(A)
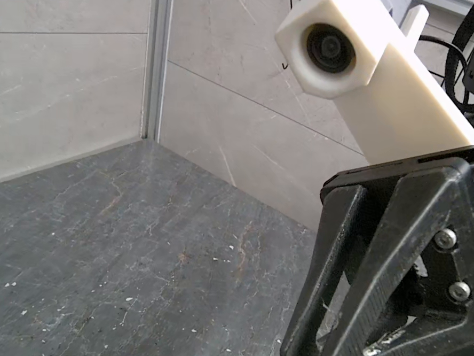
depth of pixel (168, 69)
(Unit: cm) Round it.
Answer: 96
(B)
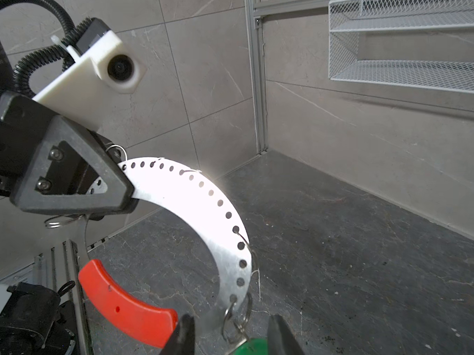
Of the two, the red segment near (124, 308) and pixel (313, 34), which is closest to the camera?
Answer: red segment near (124, 308)
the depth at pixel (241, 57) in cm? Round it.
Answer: 80
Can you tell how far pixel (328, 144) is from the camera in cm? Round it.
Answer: 73
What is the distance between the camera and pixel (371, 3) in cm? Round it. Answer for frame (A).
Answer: 12
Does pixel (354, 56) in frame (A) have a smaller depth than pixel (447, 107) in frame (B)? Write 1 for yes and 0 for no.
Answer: 1
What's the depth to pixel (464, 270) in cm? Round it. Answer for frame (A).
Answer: 12
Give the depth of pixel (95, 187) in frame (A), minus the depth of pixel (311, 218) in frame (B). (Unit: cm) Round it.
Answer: 16
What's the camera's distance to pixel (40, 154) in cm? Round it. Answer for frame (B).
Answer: 16
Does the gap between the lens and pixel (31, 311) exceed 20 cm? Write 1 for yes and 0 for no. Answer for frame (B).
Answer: 1
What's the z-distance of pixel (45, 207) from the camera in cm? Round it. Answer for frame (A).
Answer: 68
